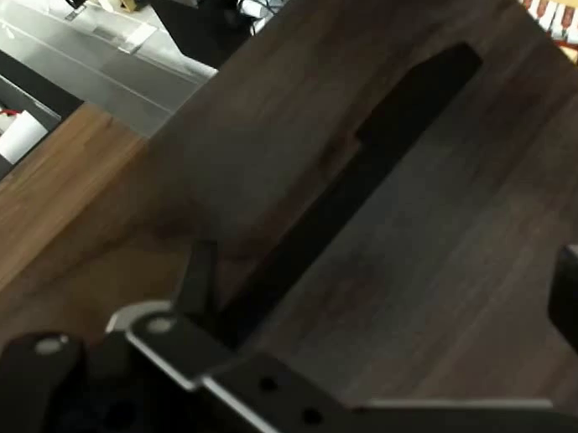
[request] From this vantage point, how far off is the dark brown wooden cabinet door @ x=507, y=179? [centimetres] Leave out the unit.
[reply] 19.5
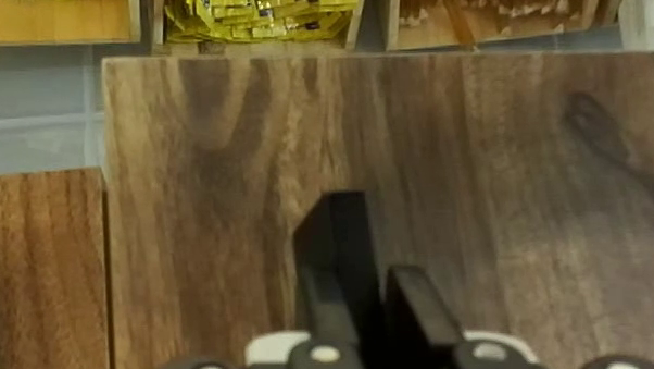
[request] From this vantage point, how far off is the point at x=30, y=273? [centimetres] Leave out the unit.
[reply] 24.6
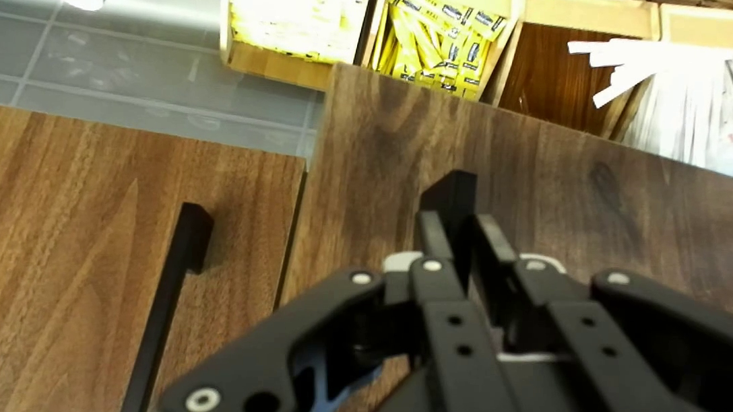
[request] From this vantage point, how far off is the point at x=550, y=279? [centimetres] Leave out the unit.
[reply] 12.3
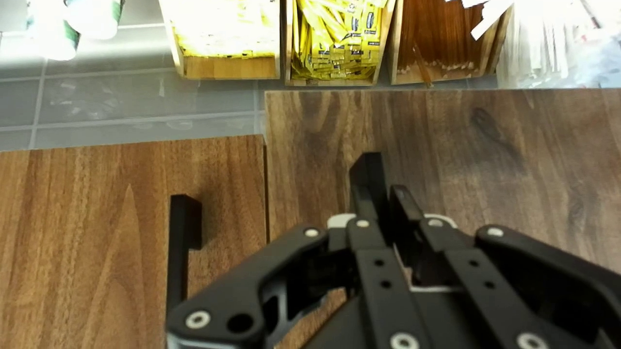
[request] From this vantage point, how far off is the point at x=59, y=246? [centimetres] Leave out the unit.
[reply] 24.9
